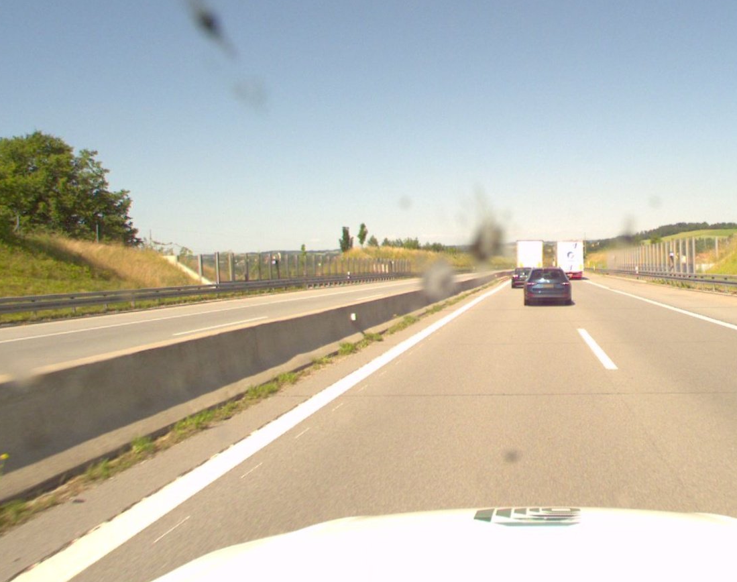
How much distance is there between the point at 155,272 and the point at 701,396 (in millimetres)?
37061

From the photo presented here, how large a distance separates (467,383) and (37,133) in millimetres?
56575

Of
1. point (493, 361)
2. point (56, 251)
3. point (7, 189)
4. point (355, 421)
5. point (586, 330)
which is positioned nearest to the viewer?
point (355, 421)

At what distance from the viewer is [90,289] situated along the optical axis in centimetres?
3263

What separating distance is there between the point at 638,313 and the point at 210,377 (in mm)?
14299

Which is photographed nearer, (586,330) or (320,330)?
(320,330)

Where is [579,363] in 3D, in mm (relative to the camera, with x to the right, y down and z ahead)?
(3227, 1099, 9501)

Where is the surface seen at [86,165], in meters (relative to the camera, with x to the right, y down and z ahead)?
(-21.55, -10.13, 58.57)

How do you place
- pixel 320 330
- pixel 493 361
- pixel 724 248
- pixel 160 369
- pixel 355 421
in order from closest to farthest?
1. pixel 355 421
2. pixel 160 369
3. pixel 493 361
4. pixel 320 330
5. pixel 724 248

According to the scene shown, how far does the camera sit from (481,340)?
13.1 m

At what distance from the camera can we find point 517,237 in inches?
2413

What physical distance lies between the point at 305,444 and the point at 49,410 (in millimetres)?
1895

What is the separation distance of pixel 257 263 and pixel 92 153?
20.4 meters

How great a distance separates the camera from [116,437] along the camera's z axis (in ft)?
20.0

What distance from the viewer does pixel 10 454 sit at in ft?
15.6

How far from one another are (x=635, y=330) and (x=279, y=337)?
27.1 ft

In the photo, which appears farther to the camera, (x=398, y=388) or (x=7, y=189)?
(x=7, y=189)

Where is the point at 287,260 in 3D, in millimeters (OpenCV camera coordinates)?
(-5655, -2384, 53425)

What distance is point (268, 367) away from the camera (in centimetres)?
931

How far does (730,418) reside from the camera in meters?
5.68

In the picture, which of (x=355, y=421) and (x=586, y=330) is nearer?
(x=355, y=421)

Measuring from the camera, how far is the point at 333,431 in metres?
6.39

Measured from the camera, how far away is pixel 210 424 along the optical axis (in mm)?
6981
